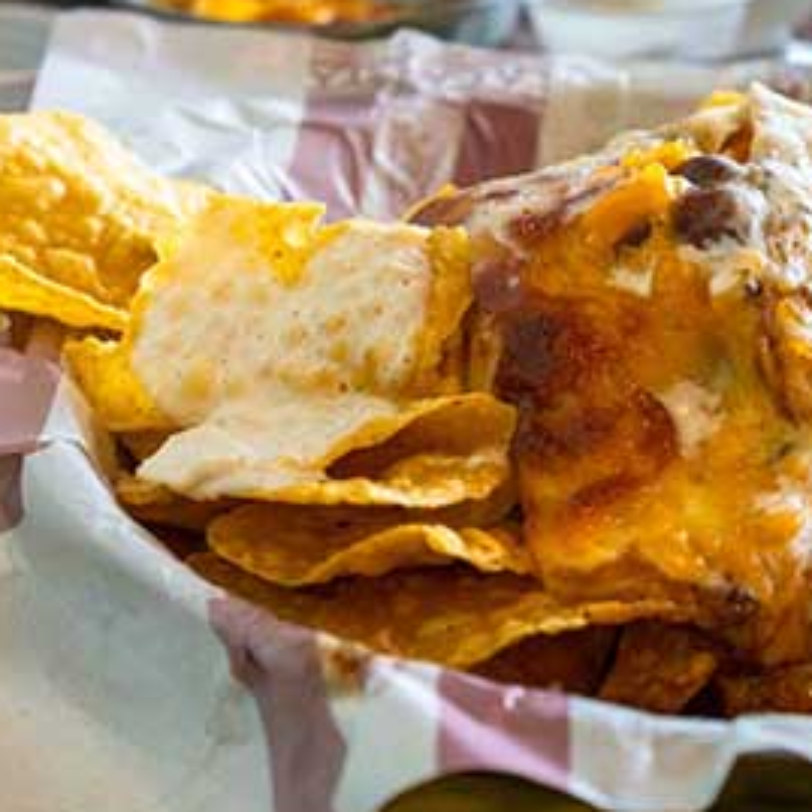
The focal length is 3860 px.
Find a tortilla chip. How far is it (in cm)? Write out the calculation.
Position in the image: (427, 611)
Endpoints: (191, 562), (668, 611)
Apparent size = √((668 − 191)² + (611 − 562)²) = 480 px
Actual size ≈ 8.1 cm
Depth = focal length × actual size / apparent size = 3860 × 8.1 / 480 = 65.1 cm
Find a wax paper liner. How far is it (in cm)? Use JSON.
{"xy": [324, 738], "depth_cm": 61.1}
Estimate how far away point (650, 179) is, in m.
0.672
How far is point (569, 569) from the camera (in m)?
0.644
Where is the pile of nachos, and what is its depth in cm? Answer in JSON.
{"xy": [747, 402], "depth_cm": 65.8}
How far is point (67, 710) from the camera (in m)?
0.640
